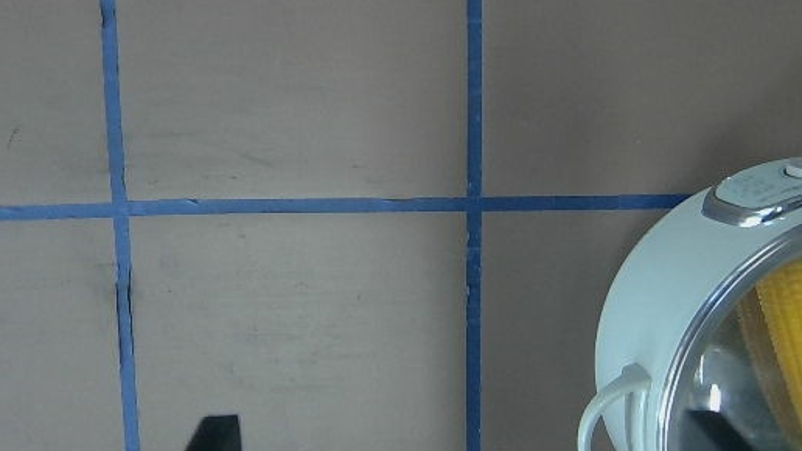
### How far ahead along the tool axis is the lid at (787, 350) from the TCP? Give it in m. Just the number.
0.249

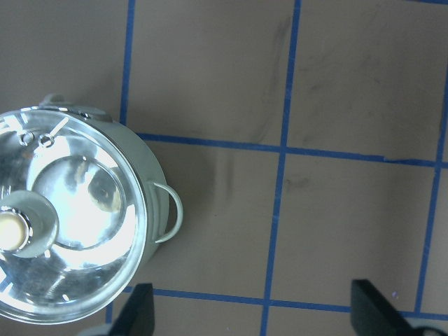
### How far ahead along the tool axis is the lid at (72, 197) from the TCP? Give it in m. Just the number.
0.269

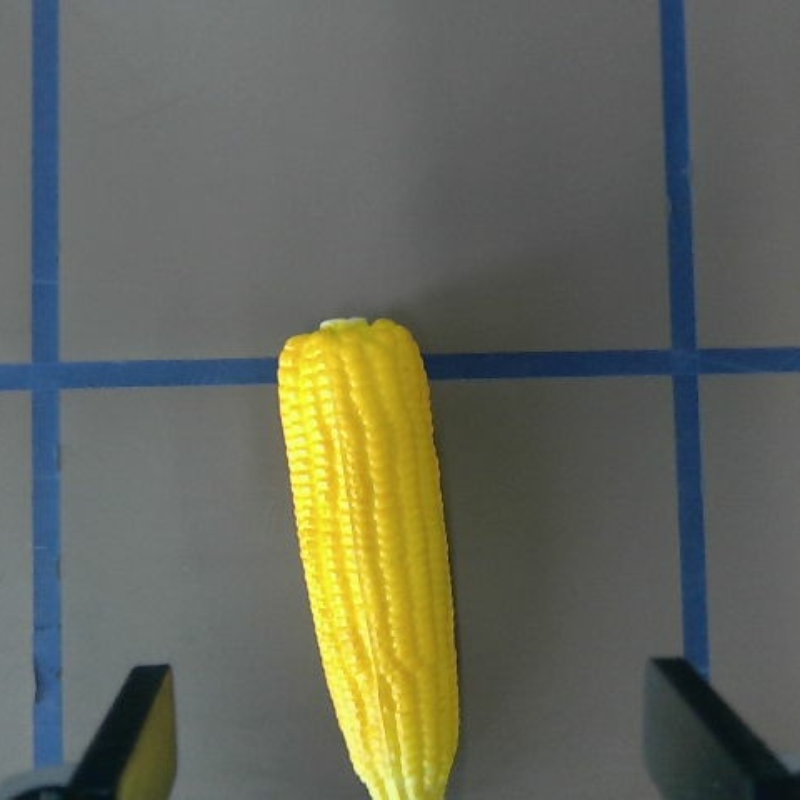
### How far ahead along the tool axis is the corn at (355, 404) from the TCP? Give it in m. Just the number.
0.089

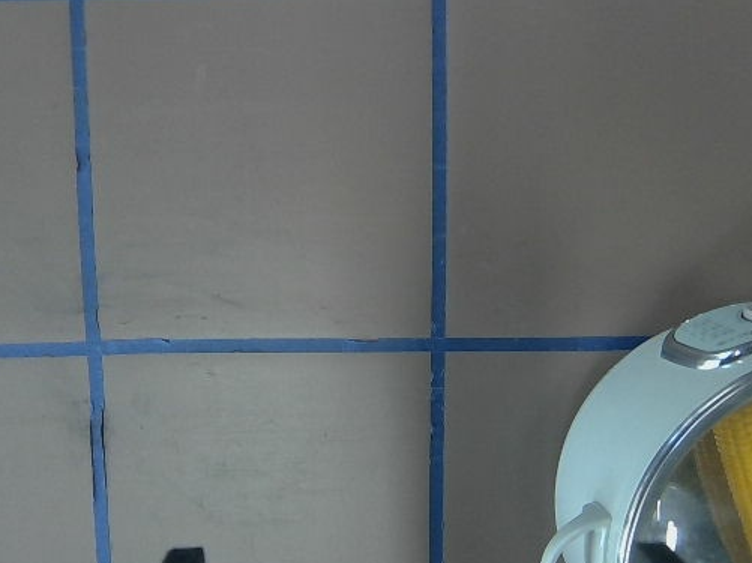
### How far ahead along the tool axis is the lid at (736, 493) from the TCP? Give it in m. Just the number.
0.250

